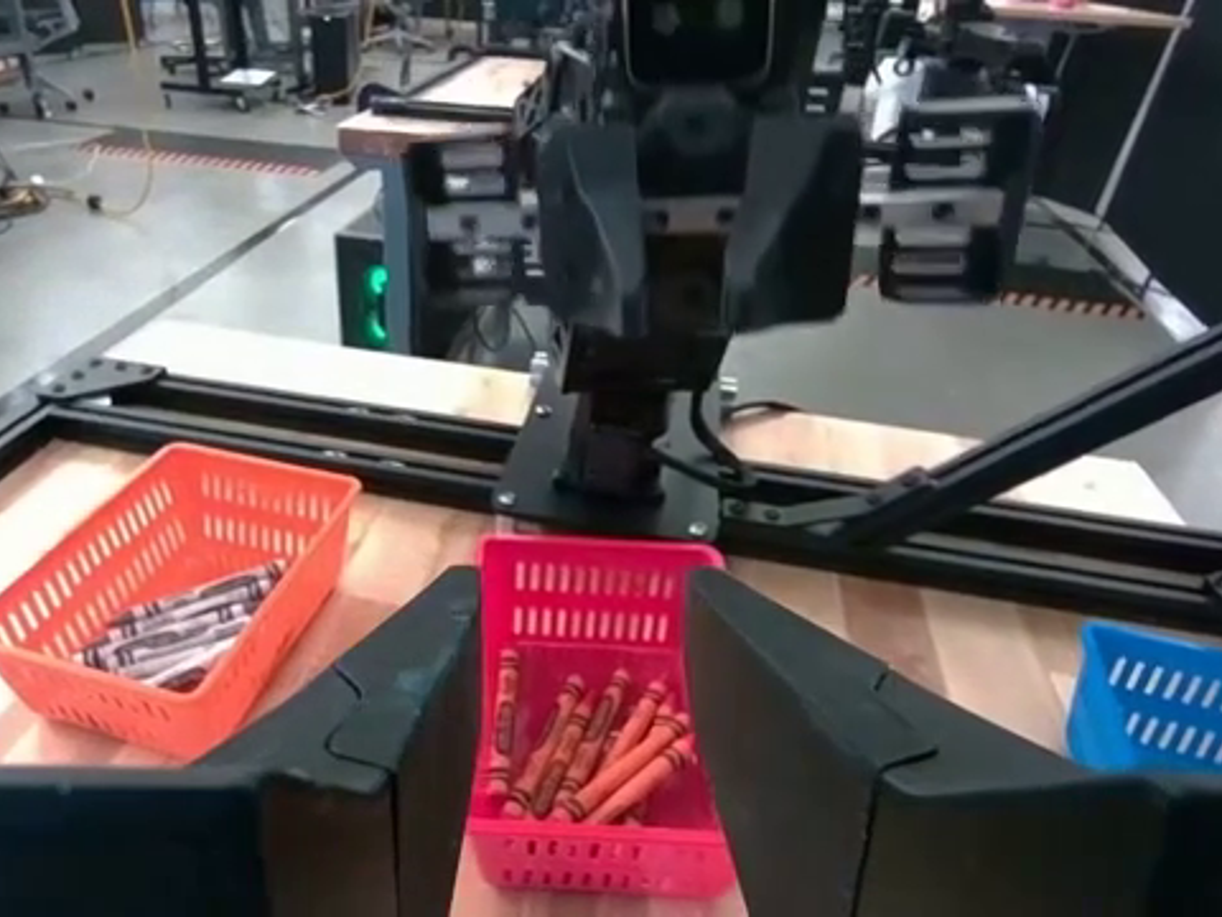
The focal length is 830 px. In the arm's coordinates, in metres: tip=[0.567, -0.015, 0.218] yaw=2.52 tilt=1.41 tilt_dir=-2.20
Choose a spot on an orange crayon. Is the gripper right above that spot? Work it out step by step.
Orange crayon: pixel (520, 798)
Where the gripper would land: below the image
Offset right in the image ≈ -0.001 m
Offset up in the image ≈ 0.133 m
Image right, in the arm's axes = (cos(yaw), sin(yaw)) = (cos(2.52), sin(2.52)) = (-0.813, 0.582)
Image up, in the arm's axes = (-sin(yaw), cos(yaw)) = (-0.582, -0.813)
Move = offset right × image right + offset up × image up = -0.001 × (-0.813, 0.582) + 0.133 × (-0.582, -0.813) = (-0.077, -0.109) m
Target = tip + move = (0.567, -0.015) + (-0.077, -0.109) = (0.490, -0.124) m
Distance to move = √((-0.077)² + (-0.109)²) = 0.133 m
Lined up (within 0.02 m)? 0.133 ≥ 0.02, so no
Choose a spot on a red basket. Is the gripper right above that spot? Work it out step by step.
Red basket: pixel (215, 510)
Where the gripper would land: below the image
Offset right in the image ≈ -0.167 m
Offset up in the image ≈ 0.291 m
Image right, in the arm's axes = (cos(yaw), sin(yaw)) = (cos(2.52), sin(2.52)) = (-0.813, 0.582)
Image up, in the arm's axes = (-sin(yaw), cos(yaw)) = (-0.582, -0.813)
Move = offset right × image right + offset up × image up = -0.167 × (-0.813, 0.582) + 0.291 × (-0.582, -0.813) = (-0.034, -0.334) m
Target = tip + move = (0.567, -0.015) + (-0.034, -0.334) = (0.533, -0.349) m
Distance to move = √((-0.034)² + (-0.334)²) = 0.336 m
Lined up (within 0.02 m)? 0.336 ≥ 0.02, so no
